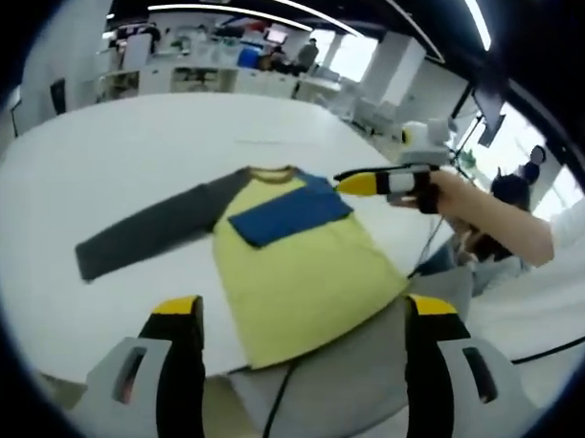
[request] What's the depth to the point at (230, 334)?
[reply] 24.8 centimeters
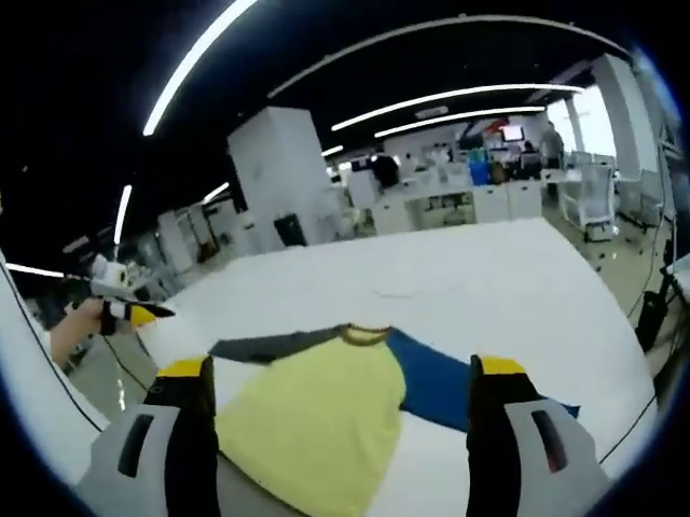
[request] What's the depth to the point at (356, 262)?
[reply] 101.9 centimeters
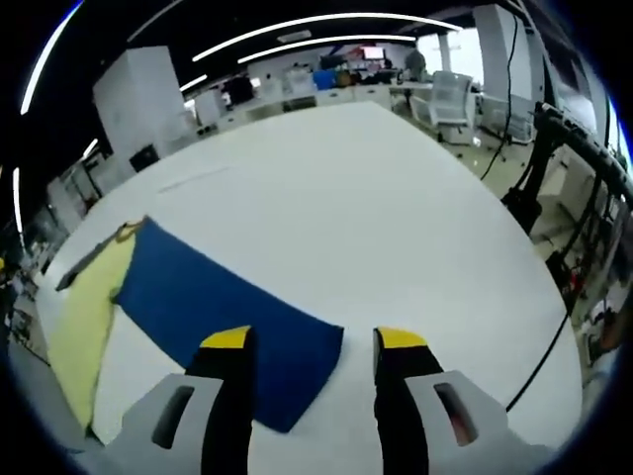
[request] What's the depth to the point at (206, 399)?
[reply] 4.6 centimeters
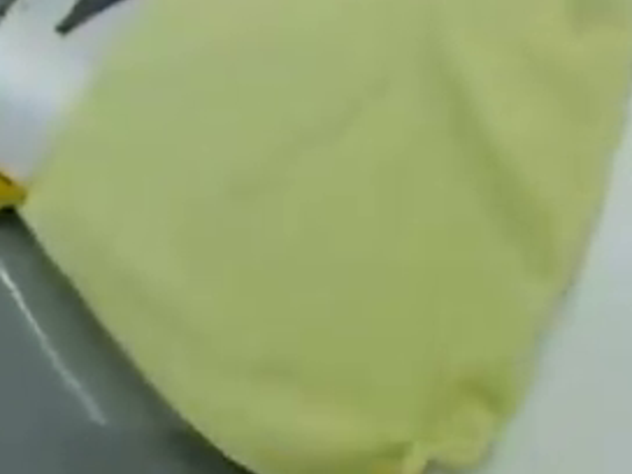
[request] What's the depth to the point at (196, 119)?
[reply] 24.0 centimeters
